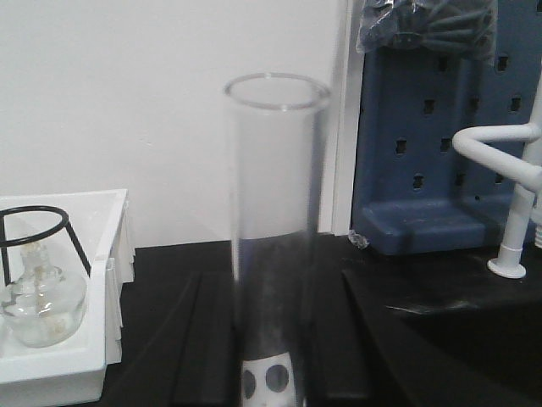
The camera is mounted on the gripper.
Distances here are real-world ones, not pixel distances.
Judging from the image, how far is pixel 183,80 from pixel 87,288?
around 0.278 m

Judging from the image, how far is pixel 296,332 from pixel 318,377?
around 0.017 m

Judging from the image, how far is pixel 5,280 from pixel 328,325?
around 0.392 m

